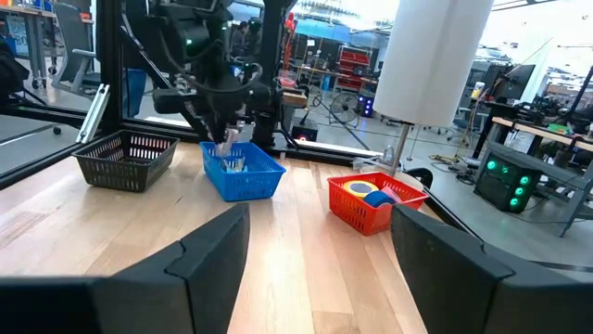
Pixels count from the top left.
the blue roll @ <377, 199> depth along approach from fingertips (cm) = 32.0
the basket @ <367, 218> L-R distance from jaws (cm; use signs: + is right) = 9.8
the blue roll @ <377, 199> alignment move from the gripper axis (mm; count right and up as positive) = [115, -153]
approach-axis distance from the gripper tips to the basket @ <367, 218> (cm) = 30.3
